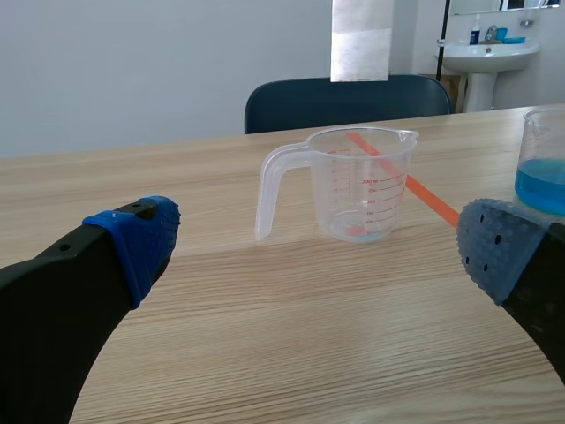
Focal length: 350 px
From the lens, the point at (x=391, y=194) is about 0.29m away.
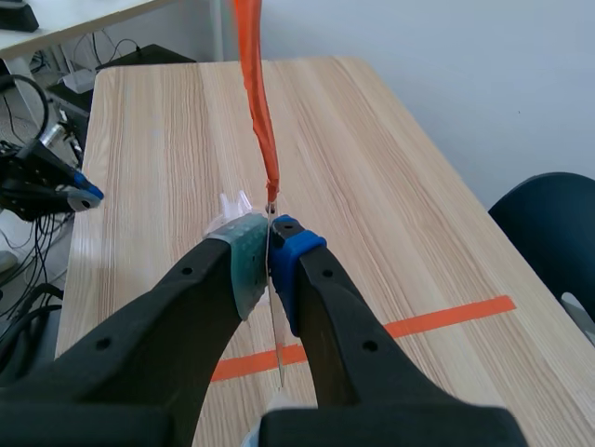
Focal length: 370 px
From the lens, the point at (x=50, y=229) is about 1.28m away.
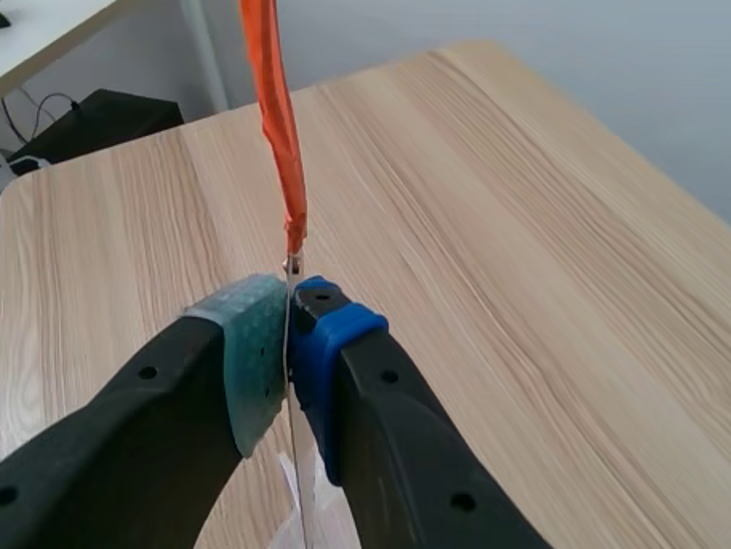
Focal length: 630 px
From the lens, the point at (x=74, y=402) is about 0.47m away.
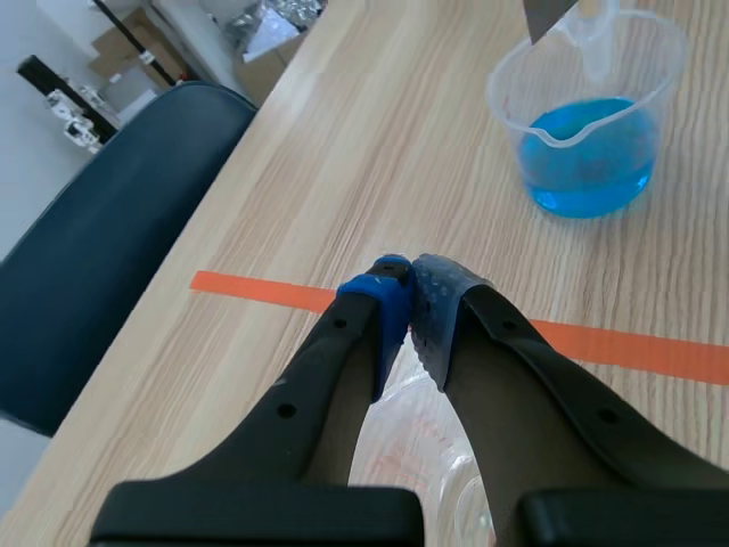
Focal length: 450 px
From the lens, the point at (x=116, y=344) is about 0.43m away.
